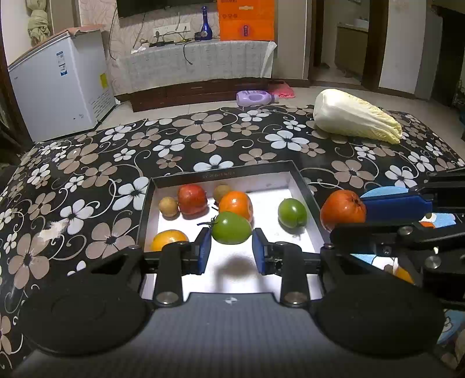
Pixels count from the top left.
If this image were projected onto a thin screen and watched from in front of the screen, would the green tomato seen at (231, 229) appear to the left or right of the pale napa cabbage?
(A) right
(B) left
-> (B)
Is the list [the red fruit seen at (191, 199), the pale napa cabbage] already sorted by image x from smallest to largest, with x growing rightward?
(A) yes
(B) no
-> (A)
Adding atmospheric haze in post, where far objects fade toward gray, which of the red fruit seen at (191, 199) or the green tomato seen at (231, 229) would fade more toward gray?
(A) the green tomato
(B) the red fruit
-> (B)
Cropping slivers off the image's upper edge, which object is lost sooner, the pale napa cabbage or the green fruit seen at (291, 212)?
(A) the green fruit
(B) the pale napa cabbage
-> (B)
